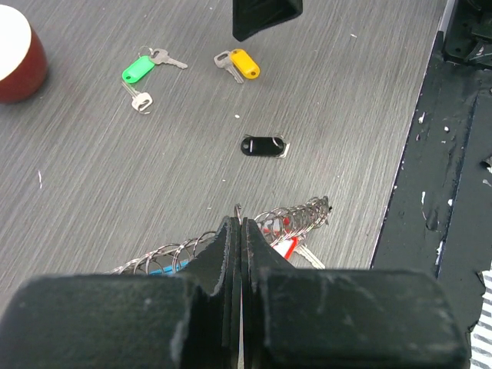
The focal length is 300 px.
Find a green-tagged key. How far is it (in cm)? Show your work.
Position in the image: (134, 73)
Endpoints: (124, 81), (149, 60)
Size in pixels = sqrt((149 - 124)**2 + (81 - 60)**2) = 33 px
Actual size ~ 4.2 cm
Distance from the camera = focal length * actual size / size in pixels = 300 * 4.2 / 33 = 38.2 cm
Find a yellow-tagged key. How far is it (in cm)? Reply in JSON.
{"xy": [243, 61], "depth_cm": 37.1}
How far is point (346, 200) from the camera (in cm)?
31.8
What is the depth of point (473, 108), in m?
0.339
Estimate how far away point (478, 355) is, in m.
0.267
